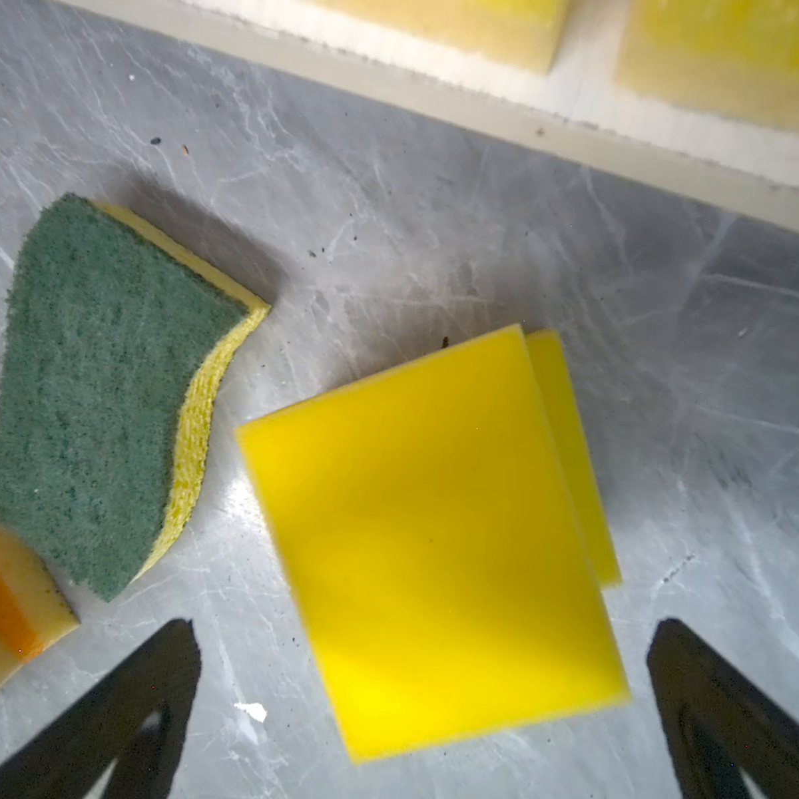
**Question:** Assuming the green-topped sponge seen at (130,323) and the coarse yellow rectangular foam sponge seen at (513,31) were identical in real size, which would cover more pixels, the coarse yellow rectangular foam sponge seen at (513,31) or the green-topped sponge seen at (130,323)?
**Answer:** The coarse yellow rectangular foam sponge.

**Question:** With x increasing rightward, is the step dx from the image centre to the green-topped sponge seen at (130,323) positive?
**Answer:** No.

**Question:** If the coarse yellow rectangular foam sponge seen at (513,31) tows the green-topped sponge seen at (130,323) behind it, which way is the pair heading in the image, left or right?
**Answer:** Right.

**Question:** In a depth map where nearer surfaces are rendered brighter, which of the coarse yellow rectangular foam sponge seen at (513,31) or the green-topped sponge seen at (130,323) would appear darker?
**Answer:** The green-topped sponge.

